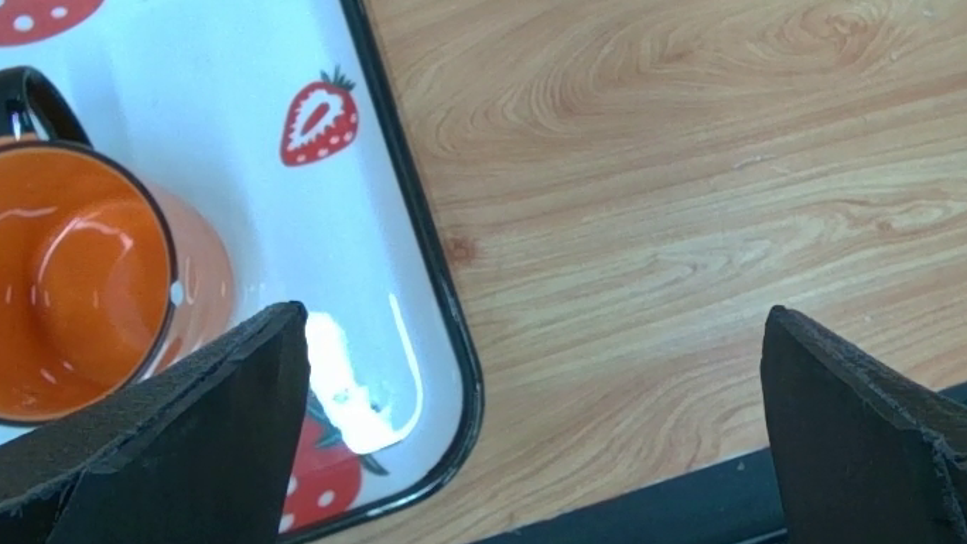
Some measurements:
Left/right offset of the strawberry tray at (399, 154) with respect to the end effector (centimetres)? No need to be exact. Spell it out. Left: six centimetres
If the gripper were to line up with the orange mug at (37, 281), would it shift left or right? Left
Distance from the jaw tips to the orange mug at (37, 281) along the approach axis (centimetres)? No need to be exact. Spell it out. Thirteen centimetres
